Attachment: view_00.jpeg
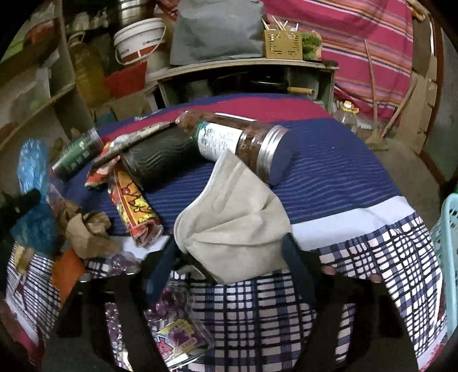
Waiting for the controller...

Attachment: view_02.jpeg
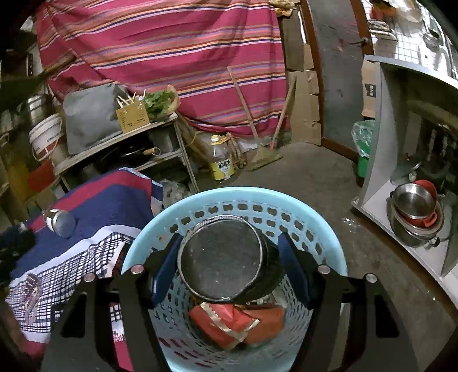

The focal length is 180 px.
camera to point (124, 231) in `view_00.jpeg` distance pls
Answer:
roughly 158 millimeters
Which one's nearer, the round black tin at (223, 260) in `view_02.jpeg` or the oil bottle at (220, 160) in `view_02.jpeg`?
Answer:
the round black tin
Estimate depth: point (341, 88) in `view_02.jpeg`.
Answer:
roughly 981 millimeters
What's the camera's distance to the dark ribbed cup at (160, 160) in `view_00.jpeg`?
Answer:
roughly 172 millimeters
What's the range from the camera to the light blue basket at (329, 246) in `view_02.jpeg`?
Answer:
roughly 161 millimeters
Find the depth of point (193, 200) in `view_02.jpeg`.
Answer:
roughly 260 millimeters
